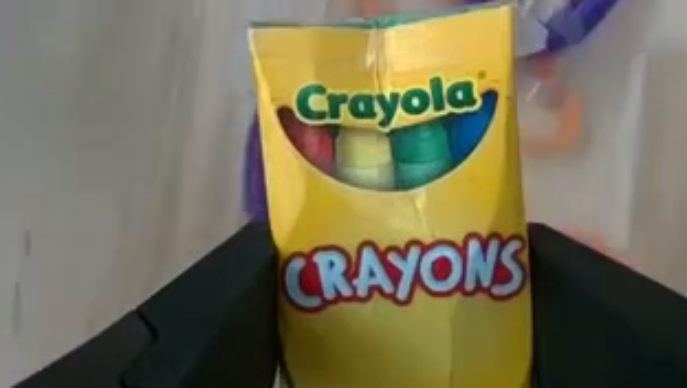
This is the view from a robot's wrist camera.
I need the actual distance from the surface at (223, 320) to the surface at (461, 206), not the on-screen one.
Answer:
3.4 cm.
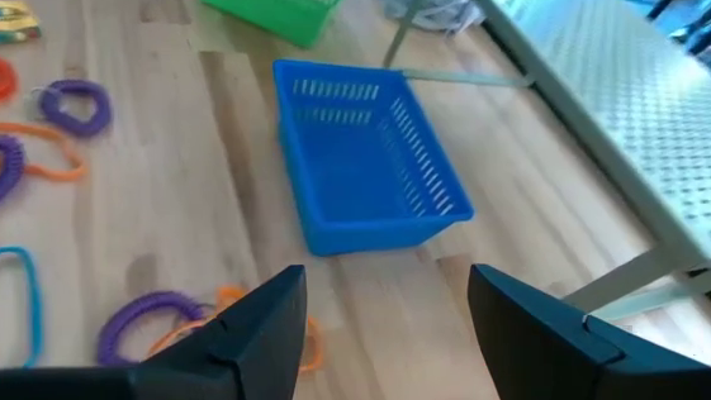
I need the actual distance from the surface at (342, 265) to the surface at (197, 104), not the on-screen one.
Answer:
18.0 cm.
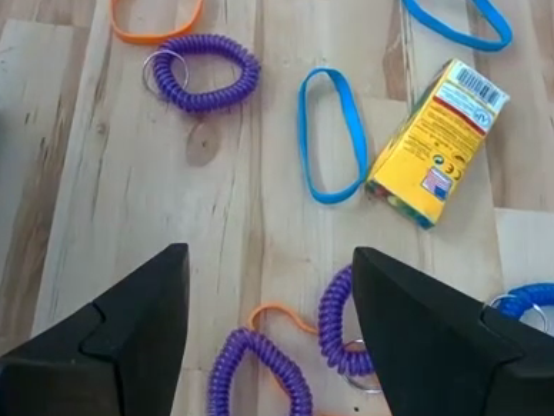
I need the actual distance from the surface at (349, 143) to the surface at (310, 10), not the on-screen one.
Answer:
8.5 cm.
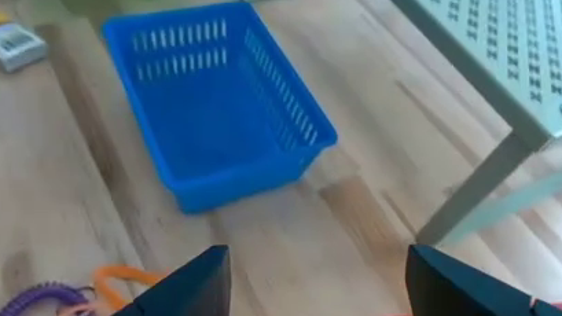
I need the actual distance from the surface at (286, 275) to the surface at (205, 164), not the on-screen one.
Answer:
10.2 cm.
